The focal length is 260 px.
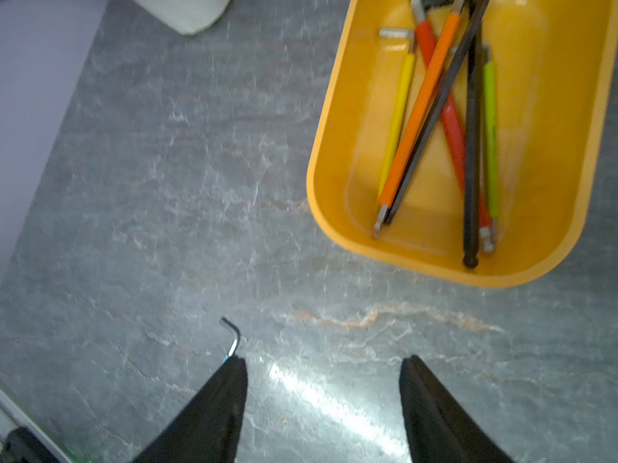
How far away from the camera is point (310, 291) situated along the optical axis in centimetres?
24.7

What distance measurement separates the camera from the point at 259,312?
0.260 metres

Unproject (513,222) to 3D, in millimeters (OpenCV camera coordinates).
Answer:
(160, -7, 197)

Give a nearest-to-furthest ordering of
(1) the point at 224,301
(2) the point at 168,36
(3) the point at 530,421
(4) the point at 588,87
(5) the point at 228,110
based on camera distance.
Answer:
(4) the point at 588,87, (3) the point at 530,421, (1) the point at 224,301, (5) the point at 228,110, (2) the point at 168,36

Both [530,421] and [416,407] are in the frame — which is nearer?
[416,407]

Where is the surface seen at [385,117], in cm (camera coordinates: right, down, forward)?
(7.3, -10.1, 24.2)

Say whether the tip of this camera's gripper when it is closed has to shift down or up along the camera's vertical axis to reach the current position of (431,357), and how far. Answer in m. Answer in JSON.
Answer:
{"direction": "down", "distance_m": 0.046}

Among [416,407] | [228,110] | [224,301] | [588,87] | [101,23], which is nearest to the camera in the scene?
[416,407]

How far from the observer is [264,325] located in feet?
0.844

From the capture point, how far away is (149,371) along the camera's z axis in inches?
11.56

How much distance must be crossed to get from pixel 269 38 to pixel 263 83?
0.170 ft

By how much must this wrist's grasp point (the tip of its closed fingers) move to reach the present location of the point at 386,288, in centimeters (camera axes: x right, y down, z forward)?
(6.4, -0.3, 13.0)

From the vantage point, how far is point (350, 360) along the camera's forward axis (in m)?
0.228

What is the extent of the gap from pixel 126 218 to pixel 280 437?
0.293m

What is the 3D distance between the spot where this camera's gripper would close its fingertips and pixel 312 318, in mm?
149

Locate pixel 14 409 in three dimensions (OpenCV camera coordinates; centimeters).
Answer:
(-38.1, 21.5, 35.5)

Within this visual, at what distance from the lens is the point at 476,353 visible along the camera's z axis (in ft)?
0.656

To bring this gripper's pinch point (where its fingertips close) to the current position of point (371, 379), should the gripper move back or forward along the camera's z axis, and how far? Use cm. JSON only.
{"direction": "forward", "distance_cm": 12.5}

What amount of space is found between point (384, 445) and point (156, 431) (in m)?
0.234

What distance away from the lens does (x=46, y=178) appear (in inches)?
15.57

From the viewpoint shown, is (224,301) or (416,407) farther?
(224,301)

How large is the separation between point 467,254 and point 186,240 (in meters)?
0.279

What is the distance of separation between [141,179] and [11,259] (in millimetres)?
255

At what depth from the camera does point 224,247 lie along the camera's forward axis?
0.283m

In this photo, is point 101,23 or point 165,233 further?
point 101,23

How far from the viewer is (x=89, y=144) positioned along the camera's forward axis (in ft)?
1.229

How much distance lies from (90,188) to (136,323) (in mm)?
189
